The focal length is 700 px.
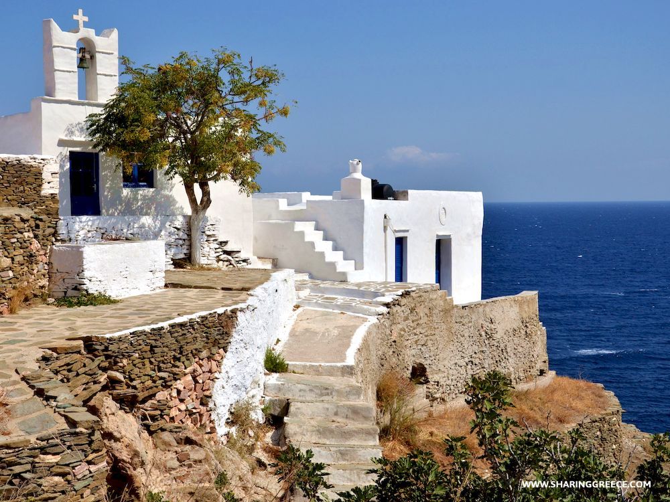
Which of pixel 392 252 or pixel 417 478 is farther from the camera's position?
pixel 392 252

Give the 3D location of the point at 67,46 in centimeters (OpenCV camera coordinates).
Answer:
(-531, -406, 1388)

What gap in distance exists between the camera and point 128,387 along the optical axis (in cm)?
811

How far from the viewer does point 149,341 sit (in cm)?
858

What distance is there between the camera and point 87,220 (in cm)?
1382

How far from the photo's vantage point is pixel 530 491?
565 centimetres

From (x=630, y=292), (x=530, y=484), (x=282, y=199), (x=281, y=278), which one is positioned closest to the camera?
(x=530, y=484)

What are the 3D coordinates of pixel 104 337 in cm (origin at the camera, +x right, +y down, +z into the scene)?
(-265, 100, 807)

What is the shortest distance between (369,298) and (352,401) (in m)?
5.07

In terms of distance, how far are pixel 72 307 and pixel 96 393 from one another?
3388 mm

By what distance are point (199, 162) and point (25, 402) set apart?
350 inches

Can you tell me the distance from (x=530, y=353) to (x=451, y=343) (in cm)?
413

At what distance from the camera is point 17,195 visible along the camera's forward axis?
1162 centimetres

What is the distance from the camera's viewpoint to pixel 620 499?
20.4ft

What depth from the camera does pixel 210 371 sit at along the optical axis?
953 centimetres

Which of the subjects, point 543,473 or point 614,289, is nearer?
point 543,473

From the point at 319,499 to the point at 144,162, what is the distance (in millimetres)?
9791

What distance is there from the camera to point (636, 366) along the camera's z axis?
33250 millimetres

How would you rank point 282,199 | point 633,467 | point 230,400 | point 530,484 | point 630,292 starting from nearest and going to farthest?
1. point 530,484
2. point 230,400
3. point 633,467
4. point 282,199
5. point 630,292

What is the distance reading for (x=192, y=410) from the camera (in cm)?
897

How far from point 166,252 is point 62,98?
3.97 metres

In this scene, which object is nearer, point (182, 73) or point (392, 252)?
point (182, 73)

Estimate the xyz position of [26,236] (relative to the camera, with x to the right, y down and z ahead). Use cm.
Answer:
(-495, -23, 1122)
